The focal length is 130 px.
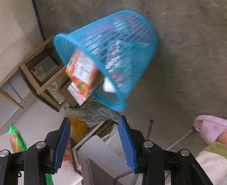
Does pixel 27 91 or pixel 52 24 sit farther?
pixel 27 91

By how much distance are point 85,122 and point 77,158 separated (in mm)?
707

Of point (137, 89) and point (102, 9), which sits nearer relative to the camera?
point (102, 9)

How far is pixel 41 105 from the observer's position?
2138 millimetres

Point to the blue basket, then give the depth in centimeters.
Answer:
[126,37], 26.4 centimeters

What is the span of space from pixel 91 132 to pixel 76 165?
60.2cm

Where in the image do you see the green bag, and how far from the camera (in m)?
[16,139], 0.252 m

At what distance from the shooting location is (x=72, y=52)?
0.368 meters

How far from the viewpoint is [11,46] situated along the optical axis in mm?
877

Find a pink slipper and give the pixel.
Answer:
(220, 131)

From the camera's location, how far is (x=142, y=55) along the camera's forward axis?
29.5 centimetres

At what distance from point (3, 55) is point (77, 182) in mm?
1462

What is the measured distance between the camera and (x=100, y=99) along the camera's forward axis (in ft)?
1.388

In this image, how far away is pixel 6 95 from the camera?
0.832m

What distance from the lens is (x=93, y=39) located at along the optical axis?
0.231m

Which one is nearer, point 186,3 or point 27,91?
point 186,3

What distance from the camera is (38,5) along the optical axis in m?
0.664

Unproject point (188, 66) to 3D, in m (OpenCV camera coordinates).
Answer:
(0.217, -0.070, 0.320)

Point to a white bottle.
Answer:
(109, 84)

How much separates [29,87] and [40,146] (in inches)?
30.50

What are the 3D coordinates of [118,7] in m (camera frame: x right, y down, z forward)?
(0.024, -0.253, 0.330)
